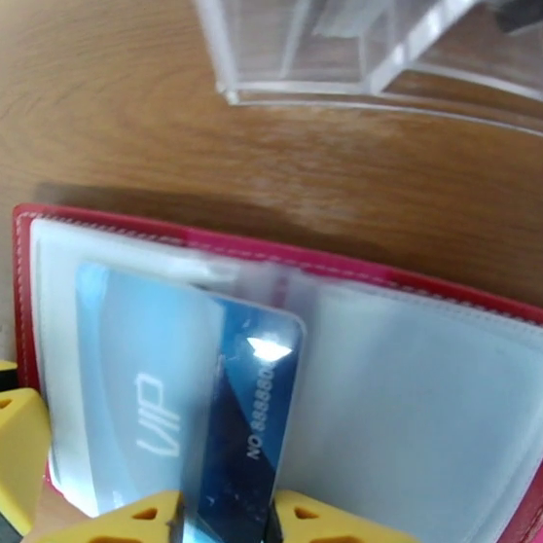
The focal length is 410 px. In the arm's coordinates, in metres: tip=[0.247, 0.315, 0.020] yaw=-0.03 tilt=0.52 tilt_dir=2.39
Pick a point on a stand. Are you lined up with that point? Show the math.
Stand: at (440, 47)
Spot straight below the gripper: (249, 492)
Offset right in the image ≈ 0.040 m
Offset up in the image ≈ 0.101 m
Image right, in the arm's axes = (cos(yaw), sin(yaw)) = (cos(-0.03), sin(-0.03)) = (1.000, -0.030)
Image up, in the arm's axes = (-sin(yaw), cos(yaw)) = (0.030, 1.000)
Move = offset right * image right + offset up * image up = 0.040 * (1.000, -0.030) + 0.101 * (0.030, 1.000) = (0.043, 0.100) m
Target = tip + move = (0.247, 0.315) + (0.043, 0.100) = (0.290, 0.415) m
Length of the move = sqrt(0.043^2 + 0.100^2) = 0.109 m
Lined up (within 0.02 m)? 0.109 >= 0.02, so no
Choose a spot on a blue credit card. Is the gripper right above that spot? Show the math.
Blue credit card: at (246, 407)
Spot straight below the gripper: (249, 492)
Offset right in the image ≈ 0.001 m
Offset up in the image ≈ 0.026 m
Image right, in the arm's axes = (cos(yaw), sin(yaw)) = (cos(-0.03), sin(-0.03)) = (1.000, -0.030)
Image up, in the arm's axes = (-sin(yaw), cos(yaw)) = (0.030, 1.000)
Move = offset right * image right + offset up * image up = 0.001 * (1.000, -0.030) + 0.026 * (0.030, 1.000) = (0.002, 0.026) m
Target = tip + move = (0.247, 0.315) + (0.002, 0.026) = (0.249, 0.341) m
Length of the move = sqrt(0.002^2 + 0.026^2) = 0.026 m
Lined up (within 0.02 m)? 0.026 >= 0.02, so no
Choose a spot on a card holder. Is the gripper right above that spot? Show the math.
Card holder: at (440, 396)
Spot straight below the gripper: (249, 492)
Offset right in the image ≈ 0.040 m
Offset up in the image ≈ 0.028 m
Image right, in the arm's axes = (cos(yaw), sin(yaw)) = (cos(-0.03), sin(-0.03)) = (1.000, -0.030)
Image up, in the arm's axes = (-sin(yaw), cos(yaw)) = (0.030, 1.000)
Move = offset right * image right + offset up * image up = 0.040 * (1.000, -0.030) + 0.028 * (0.030, 1.000) = (0.041, 0.027) m
Target = tip + move = (0.247, 0.315) + (0.041, 0.027) = (0.288, 0.342) m
Length of the move = sqrt(0.041^2 + 0.027^2) = 0.049 m
Lined up (within 0.02 m)? 0.049 >= 0.02, so no
